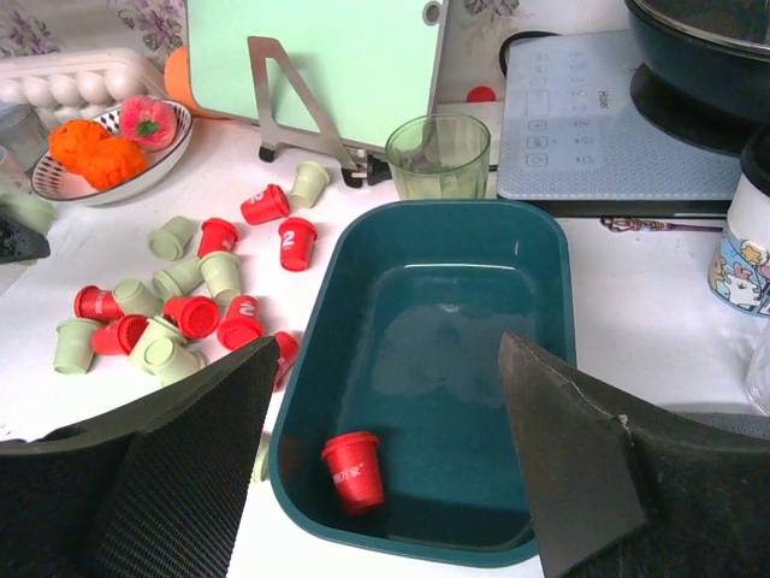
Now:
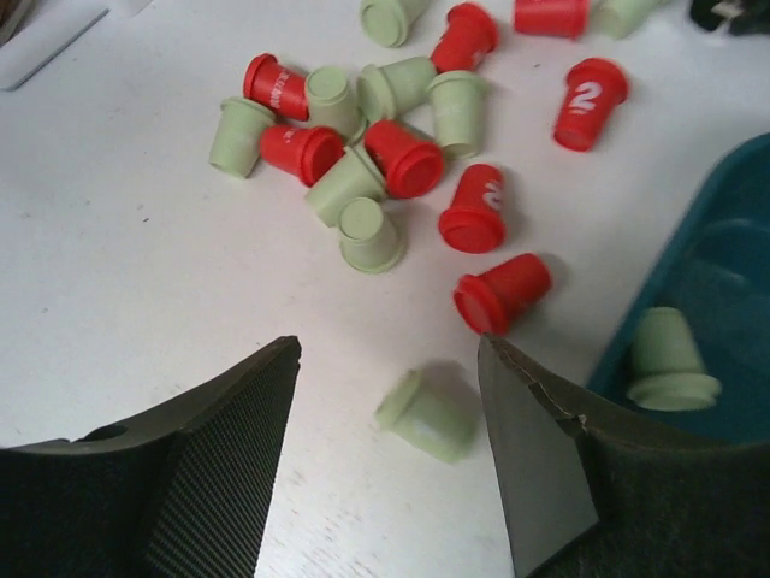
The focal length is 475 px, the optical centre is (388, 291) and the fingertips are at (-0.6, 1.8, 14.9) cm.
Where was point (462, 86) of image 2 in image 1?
[217, 258]
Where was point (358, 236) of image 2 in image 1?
[159, 360]
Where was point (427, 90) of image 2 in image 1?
[199, 272]
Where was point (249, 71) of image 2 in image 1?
[76, 299]
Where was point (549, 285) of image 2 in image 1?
[297, 347]
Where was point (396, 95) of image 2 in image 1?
[177, 281]
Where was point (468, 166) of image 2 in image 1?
[231, 301]
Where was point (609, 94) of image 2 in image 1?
[303, 234]
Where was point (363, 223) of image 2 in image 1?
[160, 351]
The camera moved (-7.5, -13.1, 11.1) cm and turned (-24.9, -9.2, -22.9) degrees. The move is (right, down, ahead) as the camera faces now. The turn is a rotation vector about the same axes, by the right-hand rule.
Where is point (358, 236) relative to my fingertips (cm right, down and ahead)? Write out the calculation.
In image 1: (159, 360)
Lens distortion: small
With the camera's turn undone = (159, 360) rotated by (24.9, 9.2, 22.9) degrees = (267, 74)
Shift in y = 74 - 236 = -162 px
Pixels from centre = 74 - 291 = -217 px
Depth = (focal length × move down - pixels from centre × move ahead) / shift = (475 × (-13.1) - (-217) × 11.1) / (-162) = (-6222.5 - (-2408.7)) / (-162) = -3813.8 / (-162) = 23.5 cm
Right of the camera = (x - centre x) × depth / focal length = (358 - 388) × 23.5 / 475 = -1.5 cm
Down from the camera = (y - centre y) × depth / focal length = (236 - 291) × 23.5 / 475 = -2.7 cm
From the fingertips = (right, down, depth) - fingertips = (-1.5, -2.7, 23.5) - (-0.6, 1.8, 14.9) = (-0.9, -4.5, 8.6) cm
Would closing now pinch that exact spot? no
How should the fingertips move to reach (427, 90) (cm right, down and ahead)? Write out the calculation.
In image 1: (199, 272)
Lens distortion: small
With the camera's turn undone = (199, 272) rotated by (24.9, 9.2, 22.9) degrees = (328, -10)
Shift in y = -10 - 90 = -100 px
Pixels from centre = -10 - 291 = -301 px
Depth = (focal length × move down - pixels from centre × move ahead) / shift = (475 × (-13.1) - (-301) × 11.1) / (-100) = (-6222.5 - (-3341.1)) / (-100) = -2881.4 / (-100) = 28.8 cm
Right of the camera = (x - centre x) × depth / focal length = (427 - 388) × 28.8 / 475 = 2.4 cm
Down from the camera = (y - centre y) × depth / focal length = (90 - 291) × 28.8 / 475 = -12.2 cm
From the fingertips = (right, down, depth) - fingertips = (2.4, -12.2, 28.8) - (-0.6, 1.8, 14.9) = (3.0, -14.0, 13.9) cm
Would closing now pinch that exact spot? no
